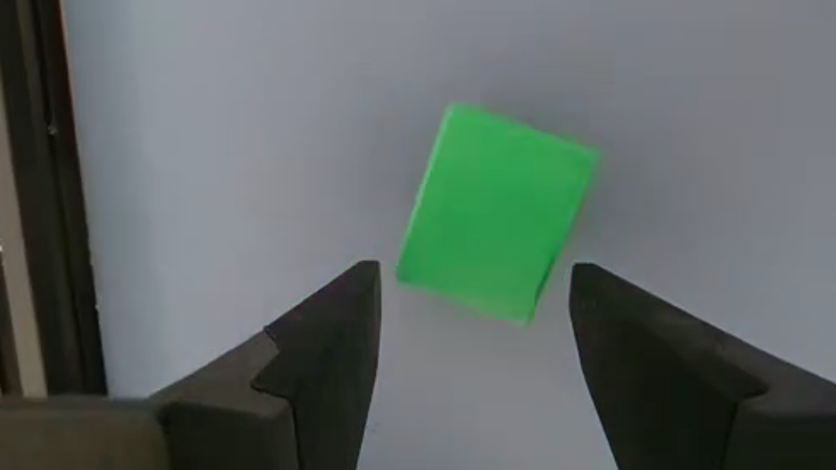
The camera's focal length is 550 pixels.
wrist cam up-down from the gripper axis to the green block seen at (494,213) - up by 1.9 cm
